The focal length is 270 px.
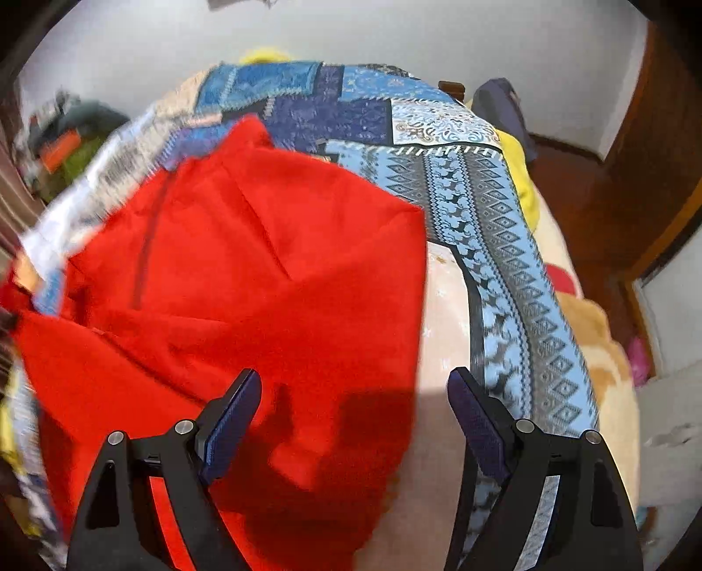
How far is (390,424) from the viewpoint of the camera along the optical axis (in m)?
0.122

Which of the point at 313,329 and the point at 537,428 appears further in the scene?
the point at 313,329

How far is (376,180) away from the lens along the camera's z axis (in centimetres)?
21.9

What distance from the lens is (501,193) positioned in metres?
0.208

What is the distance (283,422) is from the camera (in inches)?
5.15

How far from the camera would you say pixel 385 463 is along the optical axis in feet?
0.374

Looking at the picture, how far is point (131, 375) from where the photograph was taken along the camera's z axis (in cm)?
15.7

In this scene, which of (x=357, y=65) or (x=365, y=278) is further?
(x=357, y=65)

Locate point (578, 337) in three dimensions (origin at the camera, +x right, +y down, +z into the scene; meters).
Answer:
(0.166, 0.030, 0.146)

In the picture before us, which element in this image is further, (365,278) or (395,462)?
(365,278)

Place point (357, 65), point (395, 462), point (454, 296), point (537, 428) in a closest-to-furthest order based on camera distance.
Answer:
point (537, 428) < point (395, 462) < point (454, 296) < point (357, 65)

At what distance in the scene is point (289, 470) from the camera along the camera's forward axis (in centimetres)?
11.6

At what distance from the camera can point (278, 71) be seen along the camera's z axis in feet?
1.266

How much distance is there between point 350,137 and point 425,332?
0.233 meters

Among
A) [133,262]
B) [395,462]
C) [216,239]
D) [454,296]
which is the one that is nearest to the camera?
[395,462]

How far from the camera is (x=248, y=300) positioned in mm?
161

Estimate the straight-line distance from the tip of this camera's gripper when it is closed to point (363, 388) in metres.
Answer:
0.010

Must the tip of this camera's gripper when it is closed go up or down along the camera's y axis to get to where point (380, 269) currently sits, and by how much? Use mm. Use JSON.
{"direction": "up", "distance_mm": 52}

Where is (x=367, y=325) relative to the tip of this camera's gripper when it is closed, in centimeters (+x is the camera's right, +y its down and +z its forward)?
(0.6, -2.2, 1.1)

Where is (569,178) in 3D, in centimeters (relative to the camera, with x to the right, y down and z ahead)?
(120.2, -65.9, 104.2)

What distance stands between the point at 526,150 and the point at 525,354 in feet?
4.221

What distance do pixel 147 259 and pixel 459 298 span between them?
0.254 meters

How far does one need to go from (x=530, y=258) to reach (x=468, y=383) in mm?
143

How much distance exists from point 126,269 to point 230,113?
353 mm

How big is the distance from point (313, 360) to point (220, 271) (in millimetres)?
94

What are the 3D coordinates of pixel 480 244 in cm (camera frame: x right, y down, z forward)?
(9.5, -3.9, 18.5)

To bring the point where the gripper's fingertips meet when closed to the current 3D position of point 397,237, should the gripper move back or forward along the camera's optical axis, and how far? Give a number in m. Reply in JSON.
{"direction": "forward", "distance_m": 0.025}
